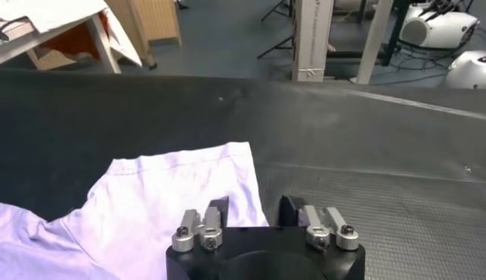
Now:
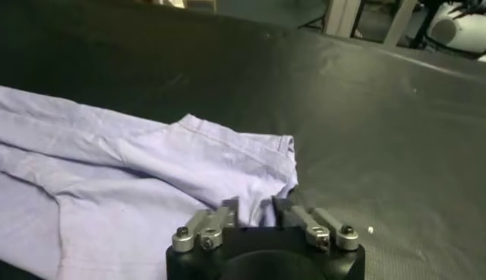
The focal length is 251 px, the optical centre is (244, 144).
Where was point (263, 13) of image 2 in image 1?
[231, 41]
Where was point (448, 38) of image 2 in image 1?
[421, 39]
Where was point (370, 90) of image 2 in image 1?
[399, 185]
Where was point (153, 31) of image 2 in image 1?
[51, 122]
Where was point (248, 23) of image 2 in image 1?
[193, 85]
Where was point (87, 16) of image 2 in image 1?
out of view
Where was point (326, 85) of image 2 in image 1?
[322, 188]
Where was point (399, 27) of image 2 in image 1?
[376, 40]
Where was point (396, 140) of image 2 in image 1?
out of view
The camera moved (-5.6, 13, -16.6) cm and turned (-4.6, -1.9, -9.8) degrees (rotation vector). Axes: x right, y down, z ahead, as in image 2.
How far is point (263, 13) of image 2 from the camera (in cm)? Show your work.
Match in image 1: (231, 41)
Lens distortion: small
Corrected for the turn = (231, 41) rotated by (4.6, 1.9, 9.8) degrees = (259, 17)
Parallax in x = 259 - 263 = -4 px, too small to triangulate
Depth by eye ≈ 262.6 cm
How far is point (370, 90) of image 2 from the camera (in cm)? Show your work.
Match in image 1: (399, 185)
Lens distortion: small
Corrected for the turn = (399, 185) rotated by (4.6, 1.9, 9.8) degrees = (401, 192)
Parallax in y = 192 - 90 = 102 px
Pixels from centre = 192 - 144 = 48 px
Depth = (focal length × move down - pixels from centre × move ahead) / parallax = (251 × 13 - 48 × (-16.6)) / 102 = (3263 - (-796.8)) / 102 = 4059.8 / 102 = 39.8 cm
